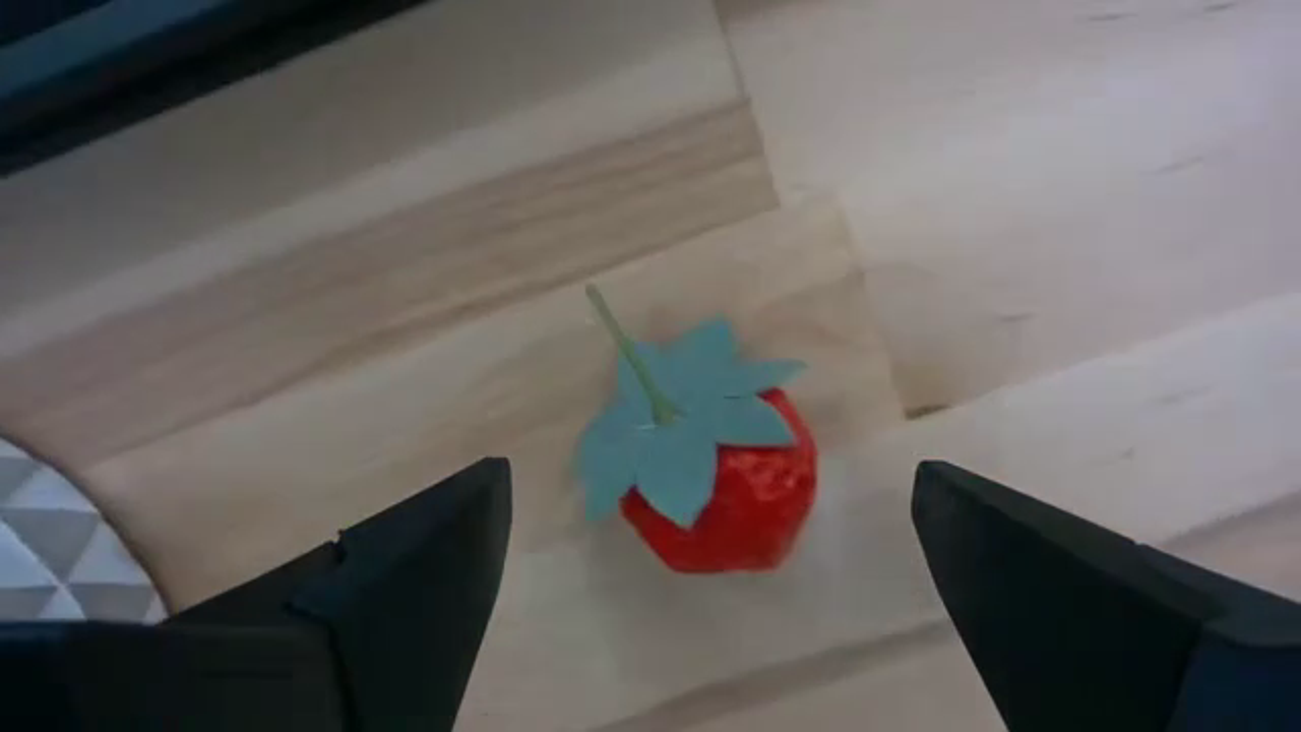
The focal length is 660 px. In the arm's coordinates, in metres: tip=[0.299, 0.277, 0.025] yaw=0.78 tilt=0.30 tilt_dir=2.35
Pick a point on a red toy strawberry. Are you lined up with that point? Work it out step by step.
Red toy strawberry: pixel (712, 478)
Going straight down, the gripper lands at: (716, 487)
Gap right in the image ~ -0.003 m
Gap up in the image ~ 0.006 m
Image right, in the arm's axes = (cos(yaw), sin(yaw)) = (cos(0.78), sin(0.78)) = (0.711, 0.703)
Image up, in the arm's axes = (-sin(yaw), cos(yaw)) = (-0.703, 0.711)
Move = gap right * image right + gap up * image up = -0.003 * (0.711, 0.703) + 0.006 * (-0.703, 0.711) = (-0.006, 0.002) m
New position = tip + move = (0.299, 0.277) + (-0.006, 0.002) = (0.293, 0.279) m
Length of the move = sqrt((-0.006)**2 + 0.002**2) = 0.006 m
Lined up (within 0.02 m)? 0.006 < 0.02, so yes
